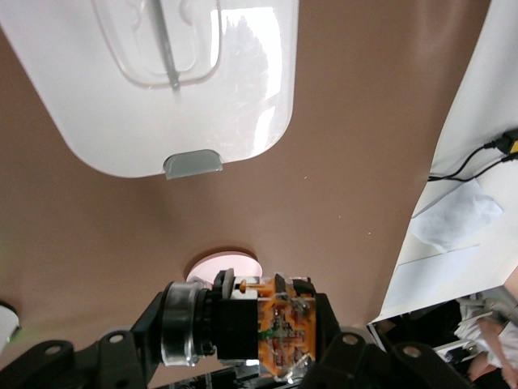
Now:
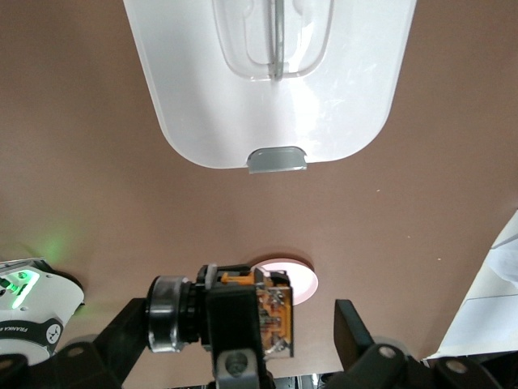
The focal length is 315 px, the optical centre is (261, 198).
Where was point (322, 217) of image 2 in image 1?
[257, 208]
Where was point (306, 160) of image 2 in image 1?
[221, 161]
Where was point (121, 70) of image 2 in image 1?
[19, 79]
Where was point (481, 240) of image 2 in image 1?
[403, 211]
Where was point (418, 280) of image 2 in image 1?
[353, 255]
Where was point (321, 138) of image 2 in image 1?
[232, 140]
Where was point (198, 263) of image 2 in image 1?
[140, 268]
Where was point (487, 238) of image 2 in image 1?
[407, 210]
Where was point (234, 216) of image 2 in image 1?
[169, 217]
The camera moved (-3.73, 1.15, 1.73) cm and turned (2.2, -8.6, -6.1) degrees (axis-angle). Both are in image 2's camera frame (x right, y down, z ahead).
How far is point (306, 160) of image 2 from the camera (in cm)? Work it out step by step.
Match in image 1: (221, 161)
Lens distortion: small
Corrected for the turn = (221, 161) rotated by (-2.2, 8.6, 6.1) degrees = (272, 172)
Parallax in x = 272 - 306 = -34 px
Pixels from centre = 272 - 261 = 11 px
Depth = (focal length × move right - pixels from centre × move ahead) / parallax = (315 × (-3.73) - 11 × 1.73) / (-34) = (-1174.95 - 19.03) / (-34) = -1193.98 / (-34) = 35.1 cm
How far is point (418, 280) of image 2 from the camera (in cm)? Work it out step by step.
Match in image 1: (353, 255)
Lens distortion: small
Corrected for the turn = (353, 255) rotated by (-2.2, 8.6, 6.1) degrees = (400, 284)
Parallax in x = 400 - 418 = -18 px
Pixels from centre = 400 - 261 = 139 px
Depth = (focal length × move right - pixels from centre × move ahead) / parallax = (315 × (-3.73) - 139 × 1.73) / (-18) = (-1174.95 - 240.47) / (-18) = -1415.42 / (-18) = 78.6 cm
